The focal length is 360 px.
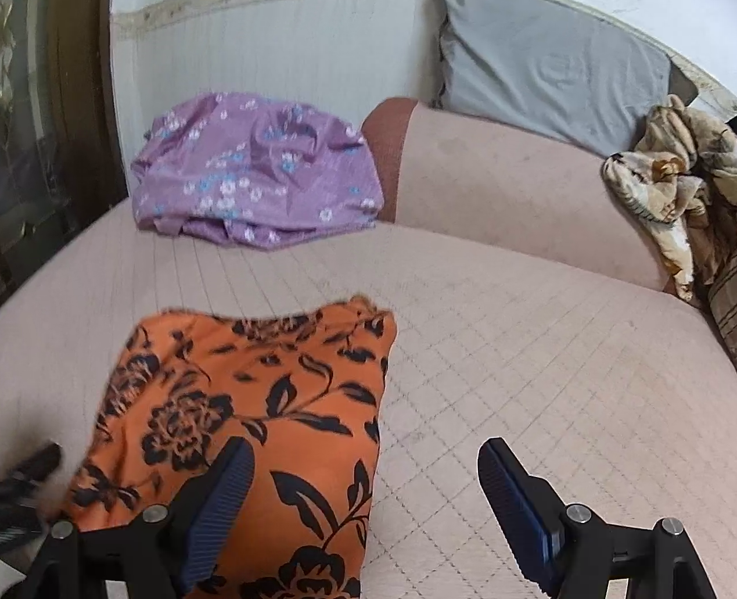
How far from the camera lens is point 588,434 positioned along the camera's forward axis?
0.32 m

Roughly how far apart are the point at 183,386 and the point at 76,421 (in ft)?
0.50

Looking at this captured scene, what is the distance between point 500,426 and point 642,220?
573mm

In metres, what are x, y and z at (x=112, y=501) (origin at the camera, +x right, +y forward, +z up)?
(-0.182, 0.173, -0.136)

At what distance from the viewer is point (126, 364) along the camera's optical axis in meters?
0.25

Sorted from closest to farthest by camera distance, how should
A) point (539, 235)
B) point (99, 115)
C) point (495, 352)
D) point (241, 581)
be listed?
point (241, 581) → point (495, 352) → point (539, 235) → point (99, 115)

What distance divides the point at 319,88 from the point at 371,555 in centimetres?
99.3

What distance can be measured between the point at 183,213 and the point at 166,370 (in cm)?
35.3

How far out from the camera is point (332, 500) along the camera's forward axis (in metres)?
0.19

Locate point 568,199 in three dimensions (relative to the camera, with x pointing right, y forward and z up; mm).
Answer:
(387, 603, 205)

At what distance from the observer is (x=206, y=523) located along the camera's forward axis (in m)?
0.07

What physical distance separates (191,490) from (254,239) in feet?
1.63

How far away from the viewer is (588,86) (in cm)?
58.9

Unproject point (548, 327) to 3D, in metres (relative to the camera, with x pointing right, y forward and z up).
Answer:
(0.252, 0.455, -0.034)

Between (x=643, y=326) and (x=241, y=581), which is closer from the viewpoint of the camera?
(x=241, y=581)

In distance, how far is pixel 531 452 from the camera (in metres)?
0.30

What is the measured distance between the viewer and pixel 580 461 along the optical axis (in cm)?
28.8

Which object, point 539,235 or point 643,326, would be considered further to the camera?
point 539,235

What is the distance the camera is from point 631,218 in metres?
0.58

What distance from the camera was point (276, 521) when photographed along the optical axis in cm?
16.8

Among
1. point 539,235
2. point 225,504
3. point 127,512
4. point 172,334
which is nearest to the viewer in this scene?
point 225,504

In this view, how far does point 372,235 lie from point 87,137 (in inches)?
39.65

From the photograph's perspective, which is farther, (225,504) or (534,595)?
(534,595)
